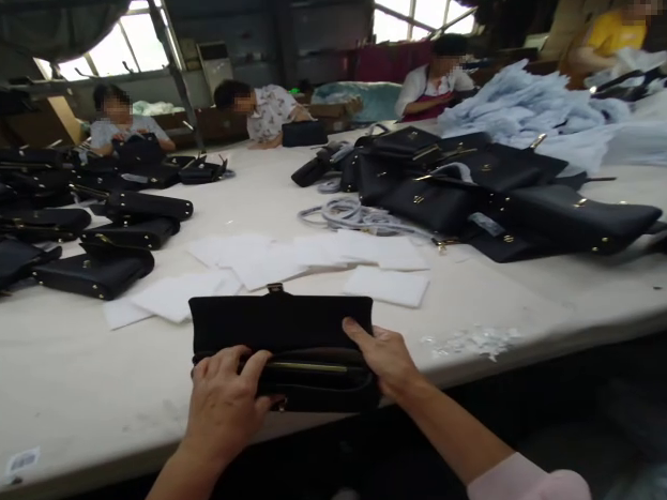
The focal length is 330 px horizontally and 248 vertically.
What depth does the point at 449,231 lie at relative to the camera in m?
0.886

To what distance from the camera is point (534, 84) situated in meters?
1.388

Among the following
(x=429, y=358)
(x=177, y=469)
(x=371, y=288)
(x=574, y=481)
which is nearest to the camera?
(x=177, y=469)

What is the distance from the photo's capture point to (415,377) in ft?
1.215

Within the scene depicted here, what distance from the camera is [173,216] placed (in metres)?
0.944

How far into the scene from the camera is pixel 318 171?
3.960 feet

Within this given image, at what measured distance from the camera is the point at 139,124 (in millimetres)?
1786

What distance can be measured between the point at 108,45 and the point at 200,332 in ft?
22.643

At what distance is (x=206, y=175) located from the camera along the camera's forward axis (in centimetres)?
131.8

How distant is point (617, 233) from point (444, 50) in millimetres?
1954

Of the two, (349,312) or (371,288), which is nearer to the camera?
(349,312)

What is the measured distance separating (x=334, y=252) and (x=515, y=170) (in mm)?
535

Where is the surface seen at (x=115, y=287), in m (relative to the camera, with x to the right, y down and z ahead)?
(-0.478, 0.110, 0.663)

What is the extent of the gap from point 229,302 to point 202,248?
0.501 m

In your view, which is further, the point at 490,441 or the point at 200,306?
the point at 200,306

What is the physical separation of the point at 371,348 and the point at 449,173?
2.347ft

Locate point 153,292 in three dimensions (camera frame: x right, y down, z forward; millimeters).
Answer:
(-398, 126, 678)

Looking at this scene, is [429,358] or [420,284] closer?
[429,358]

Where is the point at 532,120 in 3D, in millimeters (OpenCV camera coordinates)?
(678, -595, 1329)

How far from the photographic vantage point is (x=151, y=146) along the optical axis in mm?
1608

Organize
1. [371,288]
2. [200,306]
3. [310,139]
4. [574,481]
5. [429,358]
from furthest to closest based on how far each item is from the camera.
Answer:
[310,139] → [371,288] → [429,358] → [200,306] → [574,481]

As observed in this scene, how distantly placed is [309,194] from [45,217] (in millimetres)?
884

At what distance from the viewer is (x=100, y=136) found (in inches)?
69.02
